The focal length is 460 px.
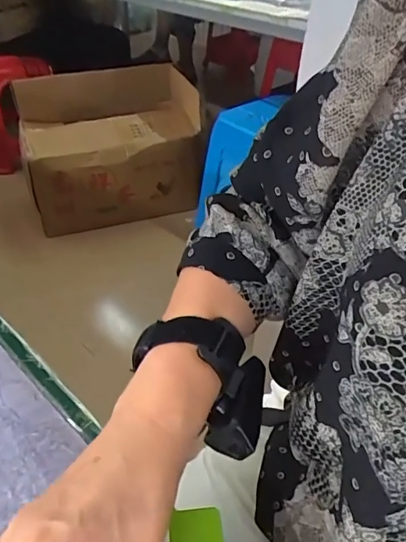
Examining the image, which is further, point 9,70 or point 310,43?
point 9,70

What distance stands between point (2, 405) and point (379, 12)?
13.40 inches

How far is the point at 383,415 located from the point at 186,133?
162.3 cm

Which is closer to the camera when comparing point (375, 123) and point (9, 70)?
point (375, 123)

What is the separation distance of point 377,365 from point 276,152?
16.0 centimetres

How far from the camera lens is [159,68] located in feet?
6.012

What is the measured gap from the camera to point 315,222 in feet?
0.933

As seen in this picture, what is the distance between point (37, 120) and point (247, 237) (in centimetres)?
185.7

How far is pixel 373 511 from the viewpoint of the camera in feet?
0.753

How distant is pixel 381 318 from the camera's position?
202 millimetres

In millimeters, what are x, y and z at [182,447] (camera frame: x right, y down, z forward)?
(-11, 95, 245)

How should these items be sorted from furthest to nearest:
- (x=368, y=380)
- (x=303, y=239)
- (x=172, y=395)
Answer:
(x=303, y=239) > (x=172, y=395) > (x=368, y=380)

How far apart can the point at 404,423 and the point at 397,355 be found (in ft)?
0.098

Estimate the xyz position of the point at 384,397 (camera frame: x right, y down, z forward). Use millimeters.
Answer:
(83, 58, 209)

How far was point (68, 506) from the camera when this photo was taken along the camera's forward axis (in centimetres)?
21.5

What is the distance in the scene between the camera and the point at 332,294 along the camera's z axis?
296 mm

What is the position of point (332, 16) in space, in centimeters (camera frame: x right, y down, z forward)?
(19.5, -38.4, 68.8)

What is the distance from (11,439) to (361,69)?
31.6cm

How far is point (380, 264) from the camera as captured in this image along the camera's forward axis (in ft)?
0.672

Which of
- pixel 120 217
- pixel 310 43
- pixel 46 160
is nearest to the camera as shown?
pixel 310 43

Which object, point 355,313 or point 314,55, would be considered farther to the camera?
point 314,55

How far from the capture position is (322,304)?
30.7 cm

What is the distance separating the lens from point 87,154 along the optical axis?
1.654m
